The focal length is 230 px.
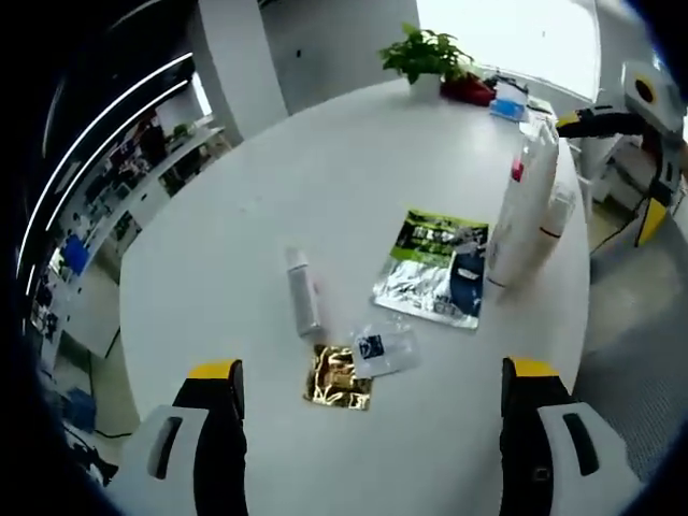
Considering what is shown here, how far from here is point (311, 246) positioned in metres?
0.311

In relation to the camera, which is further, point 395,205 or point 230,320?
point 395,205

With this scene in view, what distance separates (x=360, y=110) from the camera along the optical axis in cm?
73.1

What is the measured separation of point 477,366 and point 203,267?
0.432m

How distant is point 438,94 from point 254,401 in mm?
1144

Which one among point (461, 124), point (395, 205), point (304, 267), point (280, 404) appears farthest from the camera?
point (461, 124)

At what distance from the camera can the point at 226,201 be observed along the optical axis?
0.457 metres

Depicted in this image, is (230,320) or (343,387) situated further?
(230,320)

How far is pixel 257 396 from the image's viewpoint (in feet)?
0.637

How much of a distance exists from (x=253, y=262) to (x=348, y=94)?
1.225m

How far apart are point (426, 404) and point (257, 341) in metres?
0.195

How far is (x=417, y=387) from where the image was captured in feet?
0.602

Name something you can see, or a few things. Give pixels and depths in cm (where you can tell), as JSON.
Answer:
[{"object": "white oval table", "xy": [323, 172], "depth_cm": 43.9}, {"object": "small bottle", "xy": [556, 212], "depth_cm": 14.5}, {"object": "clear sachet", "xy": [384, 347]}, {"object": "gold sachet", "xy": [338, 376], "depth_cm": 20.0}, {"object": "potted plant", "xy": [430, 54]}, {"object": "tall tube", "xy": [521, 215], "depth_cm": 12.8}]

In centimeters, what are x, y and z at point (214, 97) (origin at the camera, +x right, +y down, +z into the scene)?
(-158.8, -175.7, 149.3)

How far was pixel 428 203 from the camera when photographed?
328mm

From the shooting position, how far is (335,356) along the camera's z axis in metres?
0.213

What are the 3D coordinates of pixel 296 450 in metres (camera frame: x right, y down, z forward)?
(-0.067, 0.178, 0.157)

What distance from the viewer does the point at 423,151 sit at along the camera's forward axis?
43.7 centimetres
